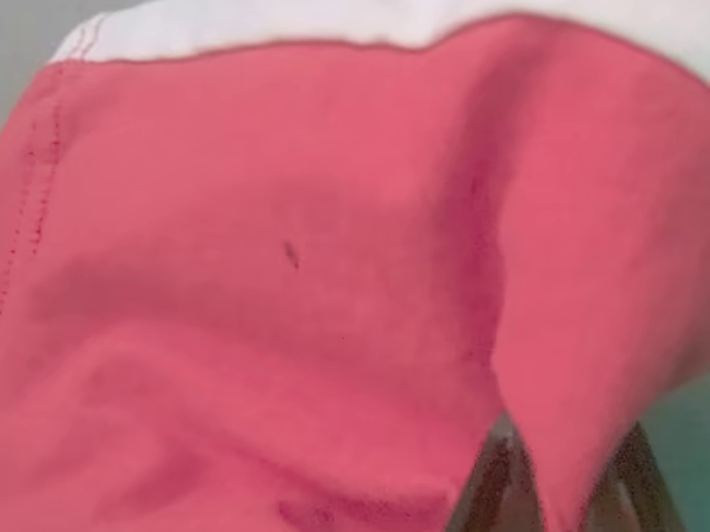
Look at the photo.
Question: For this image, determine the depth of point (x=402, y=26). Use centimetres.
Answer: 12.9 cm

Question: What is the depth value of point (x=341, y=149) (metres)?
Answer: 0.124 m

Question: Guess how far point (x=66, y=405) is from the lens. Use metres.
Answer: 0.146 m

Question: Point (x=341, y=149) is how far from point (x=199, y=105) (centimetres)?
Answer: 3.9 cm

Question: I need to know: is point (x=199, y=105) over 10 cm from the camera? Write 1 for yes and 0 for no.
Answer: 1

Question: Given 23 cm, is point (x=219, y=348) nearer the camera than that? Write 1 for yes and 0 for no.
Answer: 1

